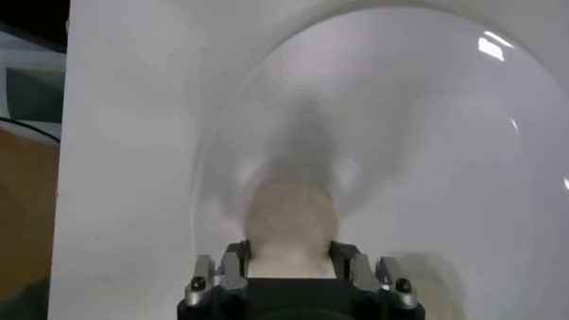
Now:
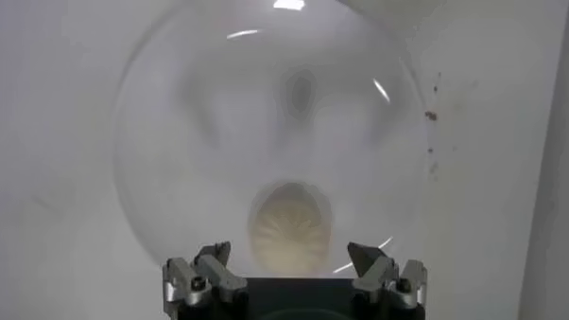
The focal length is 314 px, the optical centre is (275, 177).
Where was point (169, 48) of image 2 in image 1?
[262, 89]
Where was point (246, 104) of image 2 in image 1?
[353, 152]
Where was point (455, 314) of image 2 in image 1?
out of view
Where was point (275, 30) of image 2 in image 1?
[390, 59]
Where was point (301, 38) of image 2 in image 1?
[424, 66]
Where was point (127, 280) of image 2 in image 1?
out of view
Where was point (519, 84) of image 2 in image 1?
out of view
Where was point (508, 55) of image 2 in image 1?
out of view
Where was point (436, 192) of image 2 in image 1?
out of view
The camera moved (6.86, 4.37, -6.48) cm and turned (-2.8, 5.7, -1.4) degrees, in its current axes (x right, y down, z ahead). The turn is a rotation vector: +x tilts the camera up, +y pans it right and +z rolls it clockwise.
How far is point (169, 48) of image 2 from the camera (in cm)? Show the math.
Match in image 1: (262, 89)
Lens distortion: small
Without the rotation = (262, 89) rotated by (2.8, -5.7, 1.4) degrees = (232, 71)
Shift in x = 232 - 169 = 63 px
Pixels from centre = 232 - 275 = -43 px
Depth = (focal length × move right - pixels from centre × move ahead) / shift = (314 × 6.86 - (-43) × (-6.48)) / 63 = (2154.04 - 278.64) / 63 = 1875.4 / 63 = 29.8 cm
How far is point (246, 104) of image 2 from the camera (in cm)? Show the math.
Match in image 1: (353, 152)
Lens distortion: small
Without the rotation = (353, 152) rotated by (2.8, -5.7, 1.4) degrees = (322, 139)
Shift in x = 322 - 246 = 76 px
Pixels from centre = 322 - 275 = 47 px
Depth = (focal length × move right - pixels from centre × move ahead) / shift = (314 × 6.86 - 47 × (-6.48)) / 76 = (2154.04 - (-304.56)) / 76 = 2458.6 / 76 = 32.4 cm
